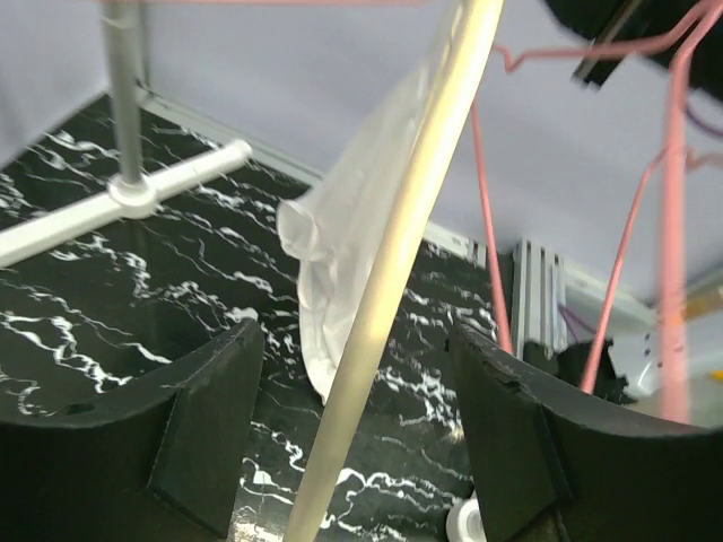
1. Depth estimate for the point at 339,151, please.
30.4 inches.
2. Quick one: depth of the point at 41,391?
17.0 inches.
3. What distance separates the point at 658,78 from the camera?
22.0 inches.
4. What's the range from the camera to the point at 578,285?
31.6 inches.
